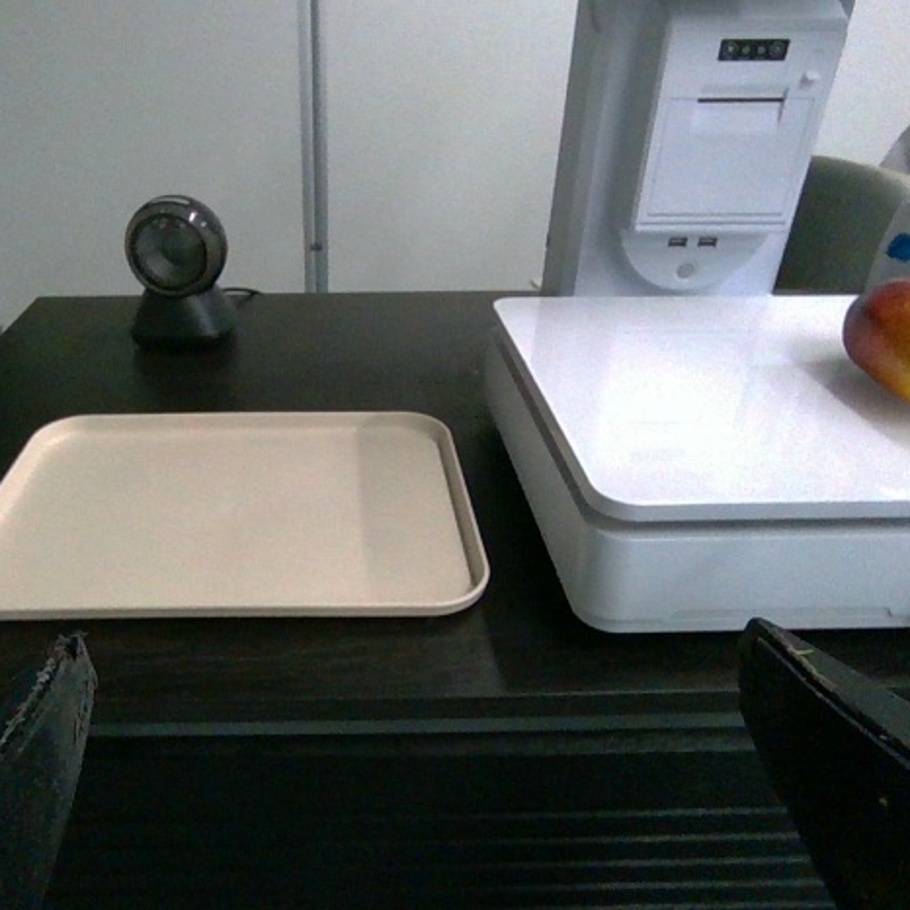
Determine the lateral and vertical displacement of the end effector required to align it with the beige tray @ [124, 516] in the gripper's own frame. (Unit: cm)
14.3 cm left, 20.9 cm down
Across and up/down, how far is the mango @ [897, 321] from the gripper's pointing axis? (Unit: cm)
29.3 cm right, 7.5 cm down
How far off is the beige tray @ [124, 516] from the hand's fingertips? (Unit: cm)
42.2 cm
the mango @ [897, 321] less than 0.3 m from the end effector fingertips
no
